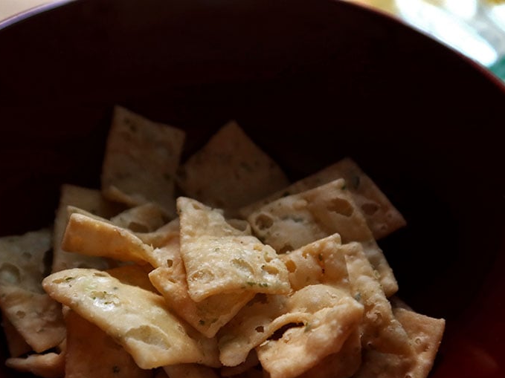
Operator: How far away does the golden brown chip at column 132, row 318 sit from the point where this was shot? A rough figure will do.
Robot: Along the camera's viewing axis, the golden brown chip at column 132, row 318 is 18 centimeters out.
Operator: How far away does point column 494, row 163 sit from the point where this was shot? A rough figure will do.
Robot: Along the camera's viewing axis, point column 494, row 163 is 20 centimeters out.
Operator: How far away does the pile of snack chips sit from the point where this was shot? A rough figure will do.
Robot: Along the camera's viewing axis, the pile of snack chips is 18 centimeters out.
